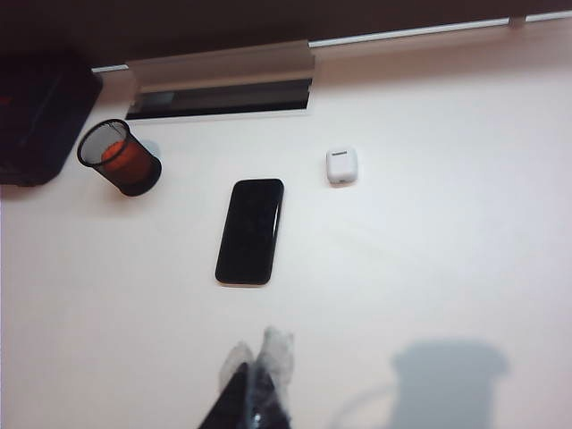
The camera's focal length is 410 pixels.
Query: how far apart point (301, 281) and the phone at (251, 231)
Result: 0.107 metres.
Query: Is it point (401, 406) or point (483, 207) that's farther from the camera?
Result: Point (483, 207).
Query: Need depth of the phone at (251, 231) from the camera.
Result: 0.581 metres.
